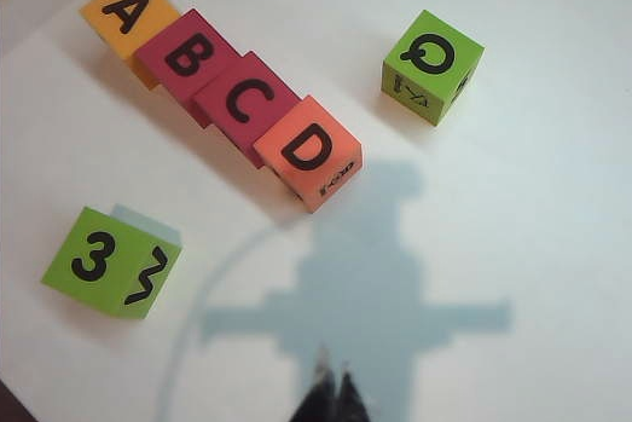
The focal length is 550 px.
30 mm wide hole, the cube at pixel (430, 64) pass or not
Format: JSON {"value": false}
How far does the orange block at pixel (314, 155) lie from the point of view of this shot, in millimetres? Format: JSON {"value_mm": 354}
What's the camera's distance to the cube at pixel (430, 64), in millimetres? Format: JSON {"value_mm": 375}
